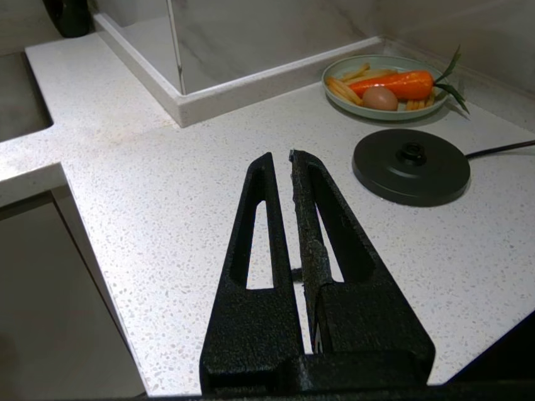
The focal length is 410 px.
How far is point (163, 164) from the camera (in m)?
0.52
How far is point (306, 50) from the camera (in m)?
0.65
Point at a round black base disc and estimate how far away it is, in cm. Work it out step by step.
Pixel: (410, 165)
Edge pixels: (353, 158), (469, 177)
Apparent size = √((469 − 353)² + (177 − 158)²) = 118 px
True size ≈ 13.1 cm
Depth = focal length × true size ÷ apparent size = 410 × 13.1 ÷ 118 = 45.5 cm
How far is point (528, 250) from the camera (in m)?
0.40
